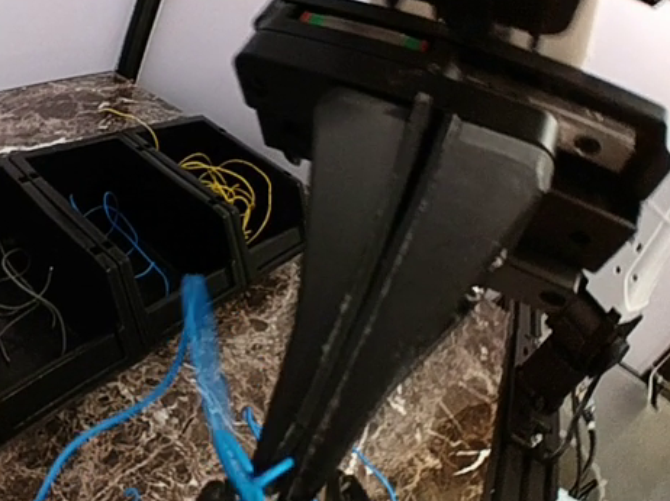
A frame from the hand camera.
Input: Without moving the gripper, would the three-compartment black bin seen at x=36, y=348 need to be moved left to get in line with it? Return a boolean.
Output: false
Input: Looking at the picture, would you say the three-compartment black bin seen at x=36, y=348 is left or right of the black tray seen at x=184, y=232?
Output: left
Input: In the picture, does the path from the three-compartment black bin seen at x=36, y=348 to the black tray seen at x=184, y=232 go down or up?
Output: up
